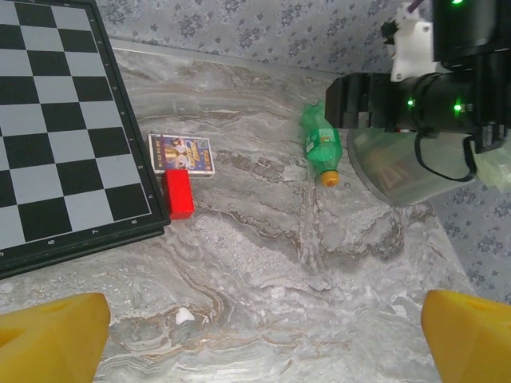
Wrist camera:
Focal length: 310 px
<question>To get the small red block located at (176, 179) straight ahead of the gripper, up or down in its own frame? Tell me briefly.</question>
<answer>Move the gripper down.</answer>
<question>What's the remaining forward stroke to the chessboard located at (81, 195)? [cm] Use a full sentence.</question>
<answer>In the gripper's forward direction, the gap from the tips to the chessboard located at (81, 195) measures 22.8 cm.</answer>
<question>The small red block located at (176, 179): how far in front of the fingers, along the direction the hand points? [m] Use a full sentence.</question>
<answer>Measured along the approach axis, the fingertips are short of the small red block located at (176, 179) by 0.301 m.</answer>
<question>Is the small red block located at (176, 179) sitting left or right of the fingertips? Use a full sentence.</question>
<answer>Measured against the claw, the small red block located at (176, 179) lies left.</answer>
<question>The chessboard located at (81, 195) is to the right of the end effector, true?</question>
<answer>No</answer>
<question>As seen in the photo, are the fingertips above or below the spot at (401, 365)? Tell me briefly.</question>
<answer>In the photo, the fingertips are above the spot at (401, 365).</answer>
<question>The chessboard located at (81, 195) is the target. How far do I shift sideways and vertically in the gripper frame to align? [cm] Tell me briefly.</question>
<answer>The gripper should go 19.5 cm left and 7.5 cm down.</answer>
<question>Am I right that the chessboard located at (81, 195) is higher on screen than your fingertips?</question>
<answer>Yes.</answer>
